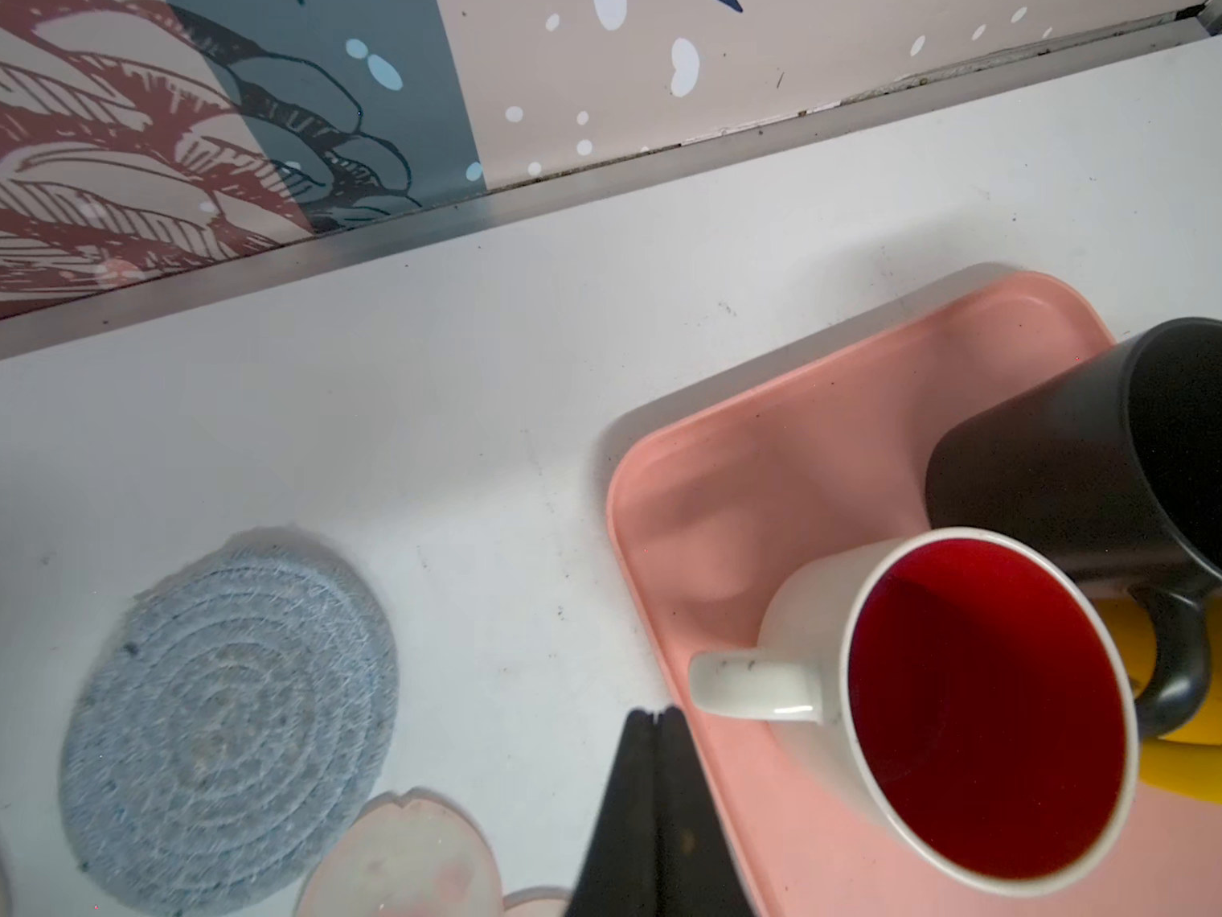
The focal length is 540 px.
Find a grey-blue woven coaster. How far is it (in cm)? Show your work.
Position in the image: (228, 738)
Opposite edges: (107, 656), (359, 809)
Size in the image = √((359 - 107)² + (809 - 656)²) = 295 px
Physical size ≈ 10.1 cm
Depth = focal length · physical size / size in the image = 540 · 10.1 / 295 = 18.5 cm
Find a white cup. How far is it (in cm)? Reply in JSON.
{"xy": [780, 684], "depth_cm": 15.3}
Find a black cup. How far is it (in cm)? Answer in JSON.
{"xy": [1117, 483], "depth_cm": 15.8}
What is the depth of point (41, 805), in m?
0.178
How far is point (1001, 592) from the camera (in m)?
0.178
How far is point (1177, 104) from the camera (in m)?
0.353
